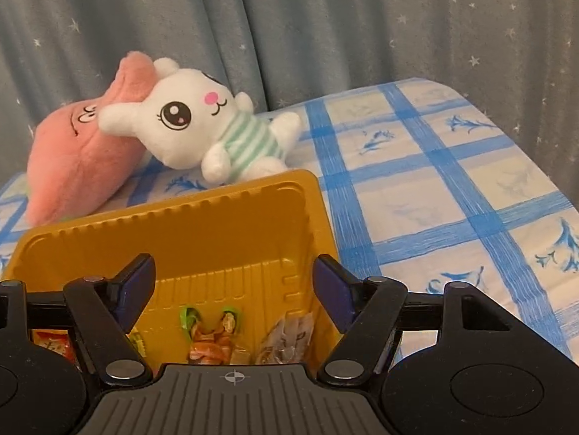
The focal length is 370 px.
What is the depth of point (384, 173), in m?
0.352
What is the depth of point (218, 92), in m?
0.360
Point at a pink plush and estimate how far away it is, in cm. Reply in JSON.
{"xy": [78, 165], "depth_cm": 38.2}
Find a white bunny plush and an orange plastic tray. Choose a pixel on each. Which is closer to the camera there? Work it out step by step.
White bunny plush: pixel (191, 122), depth ≈ 33.3 cm
Orange plastic tray: pixel (241, 246), depth ≈ 28.7 cm
Depths: 28.7 < 33.3
Answer: orange plastic tray
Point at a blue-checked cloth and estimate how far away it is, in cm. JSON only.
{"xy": [433, 196], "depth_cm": 30.3}
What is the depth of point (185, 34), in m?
0.505
